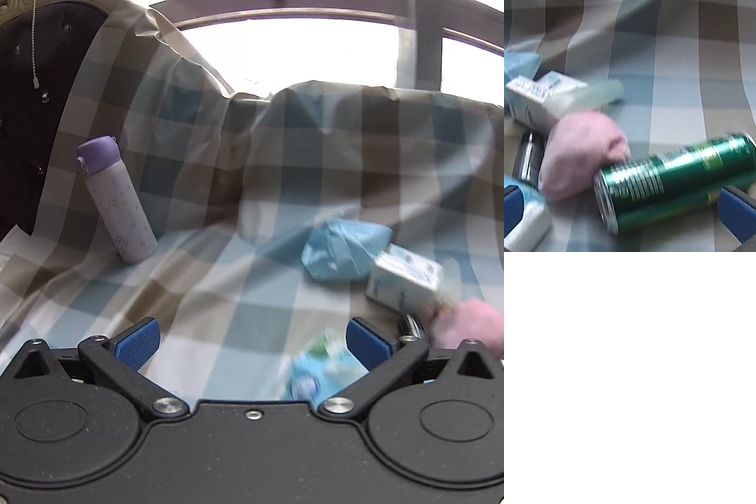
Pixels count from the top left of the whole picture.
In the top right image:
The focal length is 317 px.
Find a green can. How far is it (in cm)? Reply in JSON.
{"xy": [679, 181], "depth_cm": 23.8}
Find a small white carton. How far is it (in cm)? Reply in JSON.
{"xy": [539, 95], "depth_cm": 32.5}
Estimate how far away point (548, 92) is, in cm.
32.7
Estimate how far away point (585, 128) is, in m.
0.267
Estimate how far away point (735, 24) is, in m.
0.440
